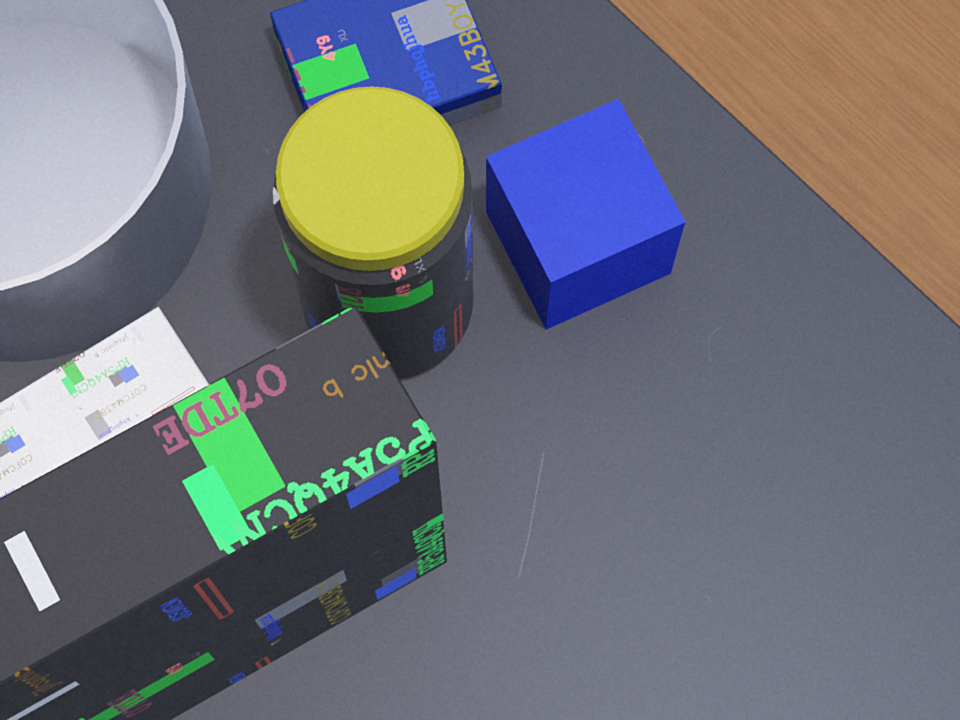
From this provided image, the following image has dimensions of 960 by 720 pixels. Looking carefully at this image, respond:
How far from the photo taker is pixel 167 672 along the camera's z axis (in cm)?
68.2

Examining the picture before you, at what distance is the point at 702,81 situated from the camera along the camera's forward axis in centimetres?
170.1

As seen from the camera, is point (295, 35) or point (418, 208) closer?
point (418, 208)

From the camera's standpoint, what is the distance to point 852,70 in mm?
1704

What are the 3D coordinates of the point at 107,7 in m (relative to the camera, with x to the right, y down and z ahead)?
(-0.164, -0.155, 0.823)

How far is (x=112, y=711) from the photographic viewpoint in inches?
27.18

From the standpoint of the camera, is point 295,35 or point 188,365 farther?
point 295,35

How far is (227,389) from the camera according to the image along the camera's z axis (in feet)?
1.97

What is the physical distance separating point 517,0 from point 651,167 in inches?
5.38

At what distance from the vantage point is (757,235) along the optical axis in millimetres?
828

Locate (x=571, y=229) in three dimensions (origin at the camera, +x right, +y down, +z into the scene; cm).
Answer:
(3.7, -5.3, 76.3)

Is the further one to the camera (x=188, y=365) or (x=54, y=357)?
(x=54, y=357)

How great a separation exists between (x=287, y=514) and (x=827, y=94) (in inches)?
47.49

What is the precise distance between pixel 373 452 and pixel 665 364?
246mm

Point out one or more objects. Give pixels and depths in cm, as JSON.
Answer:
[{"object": "block", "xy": [582, 213], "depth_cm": 76.5}]

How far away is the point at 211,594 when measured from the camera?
0.61 meters

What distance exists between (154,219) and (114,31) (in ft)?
0.44

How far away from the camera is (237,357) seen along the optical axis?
0.81 meters
